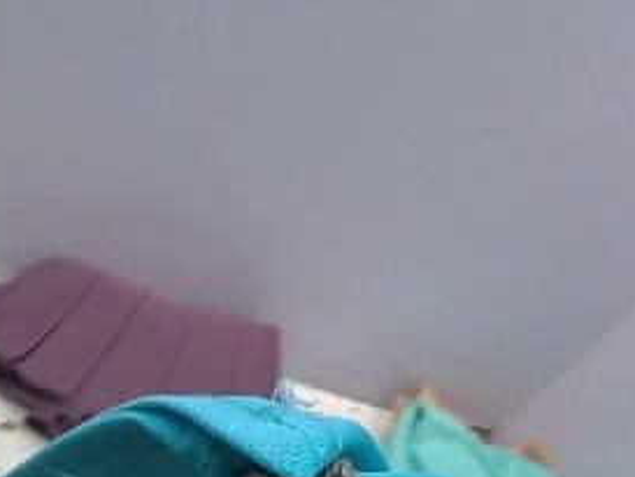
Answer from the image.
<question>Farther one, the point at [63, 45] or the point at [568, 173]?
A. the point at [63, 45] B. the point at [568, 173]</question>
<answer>B. the point at [568, 173]</answer>
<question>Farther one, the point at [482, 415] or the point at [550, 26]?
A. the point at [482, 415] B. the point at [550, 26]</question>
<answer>A. the point at [482, 415]</answer>
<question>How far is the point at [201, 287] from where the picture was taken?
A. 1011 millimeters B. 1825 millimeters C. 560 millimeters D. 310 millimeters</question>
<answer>A. 1011 millimeters</answer>
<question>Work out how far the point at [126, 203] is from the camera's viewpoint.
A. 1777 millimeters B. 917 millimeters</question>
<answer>B. 917 millimeters</answer>
